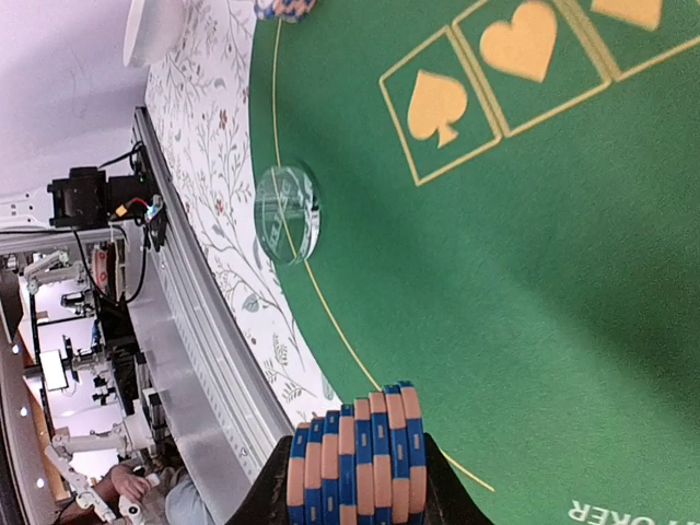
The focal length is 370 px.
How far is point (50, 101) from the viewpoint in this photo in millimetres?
469

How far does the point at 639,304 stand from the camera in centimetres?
9.3

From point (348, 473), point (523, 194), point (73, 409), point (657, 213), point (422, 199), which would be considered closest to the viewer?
point (348, 473)

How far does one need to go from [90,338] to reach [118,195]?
12.313 ft

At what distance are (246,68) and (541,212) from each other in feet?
0.789

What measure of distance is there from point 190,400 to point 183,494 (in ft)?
1.335

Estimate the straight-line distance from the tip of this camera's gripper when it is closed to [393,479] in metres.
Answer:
0.033

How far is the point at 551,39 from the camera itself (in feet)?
0.328

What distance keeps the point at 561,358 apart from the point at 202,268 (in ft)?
1.149

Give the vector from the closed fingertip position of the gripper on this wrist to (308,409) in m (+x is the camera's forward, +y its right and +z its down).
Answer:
(0.154, -0.031, 0.053)

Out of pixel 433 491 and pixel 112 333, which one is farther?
pixel 112 333

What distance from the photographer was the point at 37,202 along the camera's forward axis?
14.80 inches

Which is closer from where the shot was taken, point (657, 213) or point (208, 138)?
point (657, 213)

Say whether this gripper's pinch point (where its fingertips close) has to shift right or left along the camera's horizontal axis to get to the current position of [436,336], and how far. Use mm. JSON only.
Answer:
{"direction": "right", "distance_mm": 35}

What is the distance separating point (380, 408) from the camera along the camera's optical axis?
75mm

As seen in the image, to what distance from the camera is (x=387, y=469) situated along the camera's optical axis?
0.063m

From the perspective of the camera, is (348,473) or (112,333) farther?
(112,333)

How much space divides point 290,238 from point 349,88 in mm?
92

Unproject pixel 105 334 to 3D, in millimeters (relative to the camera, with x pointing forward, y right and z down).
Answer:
(3151, -2484, 746)

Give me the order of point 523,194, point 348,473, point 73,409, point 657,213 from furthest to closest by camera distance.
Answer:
point 73,409 → point 523,194 → point 657,213 → point 348,473

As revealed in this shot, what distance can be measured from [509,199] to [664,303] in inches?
2.58

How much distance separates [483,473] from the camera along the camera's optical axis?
0.470 feet

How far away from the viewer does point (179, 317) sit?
0.453 metres

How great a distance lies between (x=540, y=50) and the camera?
10.4 cm

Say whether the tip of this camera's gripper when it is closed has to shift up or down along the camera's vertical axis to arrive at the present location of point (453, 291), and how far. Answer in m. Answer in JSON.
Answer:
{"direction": "up", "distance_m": 0.040}

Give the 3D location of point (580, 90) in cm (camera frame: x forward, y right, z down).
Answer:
(9.7, 7.5, -5.5)

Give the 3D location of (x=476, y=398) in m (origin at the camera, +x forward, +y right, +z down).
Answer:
(0.144, 0.053, 0.058)
